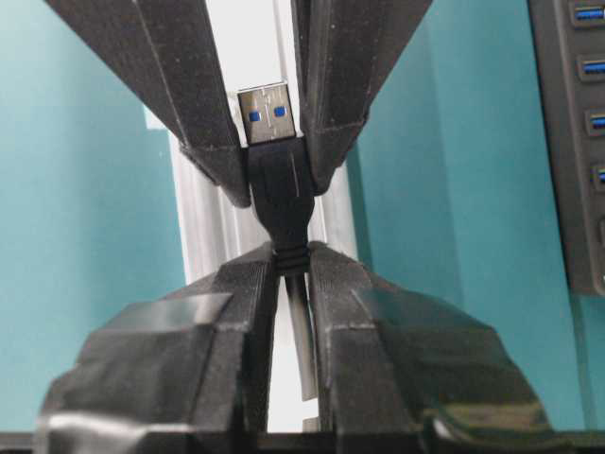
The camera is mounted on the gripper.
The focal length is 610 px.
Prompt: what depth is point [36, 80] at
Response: 23.4 cm

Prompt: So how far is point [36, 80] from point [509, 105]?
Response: 18.5 cm

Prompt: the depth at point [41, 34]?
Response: 23.5 cm

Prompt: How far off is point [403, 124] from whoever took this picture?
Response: 24.3 cm

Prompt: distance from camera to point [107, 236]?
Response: 23.5 cm

